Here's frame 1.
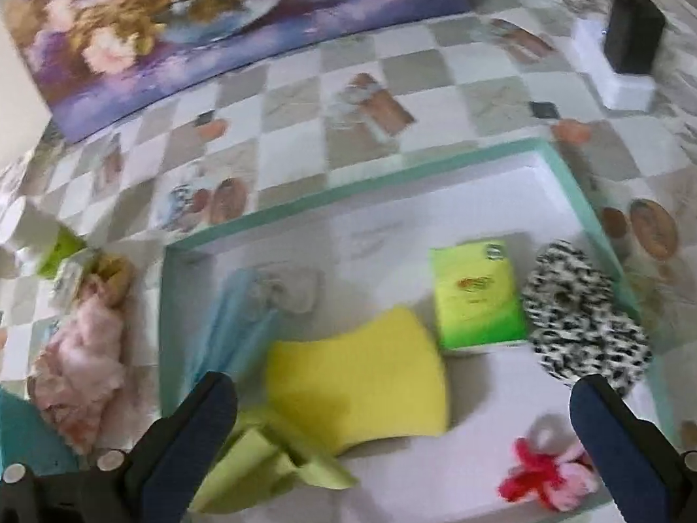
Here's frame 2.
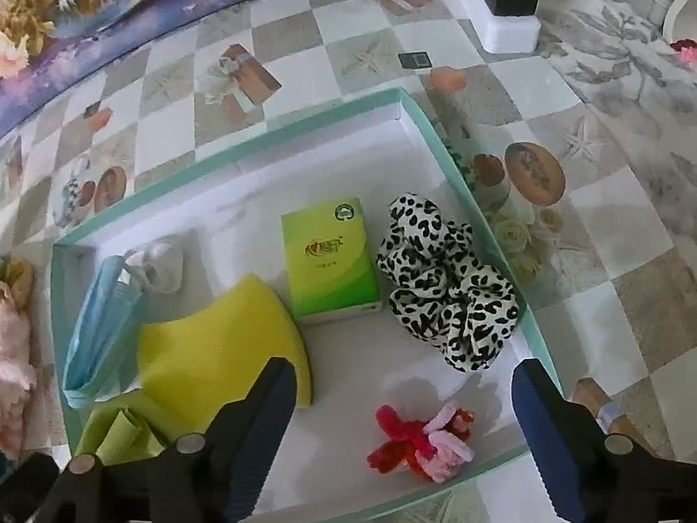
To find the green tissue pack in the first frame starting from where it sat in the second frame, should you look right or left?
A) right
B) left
A
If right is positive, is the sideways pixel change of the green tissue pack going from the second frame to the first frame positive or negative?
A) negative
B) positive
B
